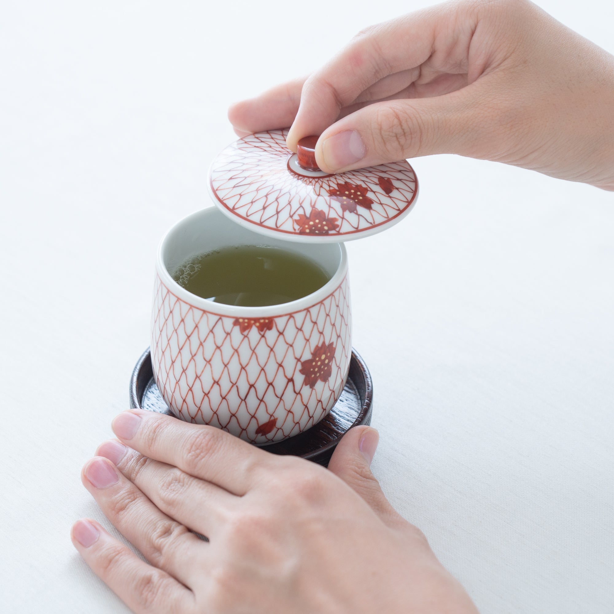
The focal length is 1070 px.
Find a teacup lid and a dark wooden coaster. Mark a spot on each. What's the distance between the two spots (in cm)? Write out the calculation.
Teacup lid: at (306, 192), depth: about 41.3 cm
Dark wooden coaster: at (292, 445), depth: about 45.8 cm
Gap in the image plane: about 10.4 cm
Depth gap = 45.8 - 41.3 = 4.5 cm
Distance = sqrt(gap in the image plane^2 + depth gap^2) = sqrt(10.4^2 + 4.5^2) = 11.3 cm
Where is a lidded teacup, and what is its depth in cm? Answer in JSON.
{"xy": [276, 339], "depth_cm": 41.2}
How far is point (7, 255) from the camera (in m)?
0.579
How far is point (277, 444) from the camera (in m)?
0.455
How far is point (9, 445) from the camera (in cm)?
47.3
